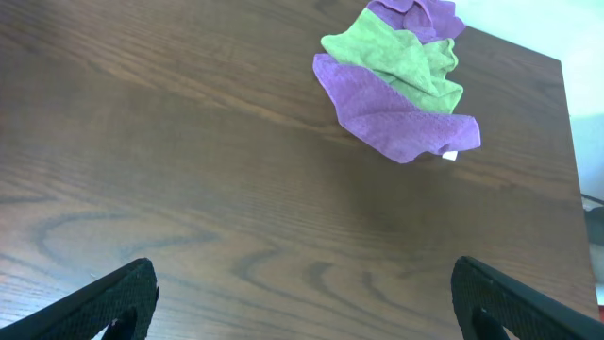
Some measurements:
Question: Is the cloth at (406, 131) positioned less than 30 cm from the arm's fingertips?
Answer: no

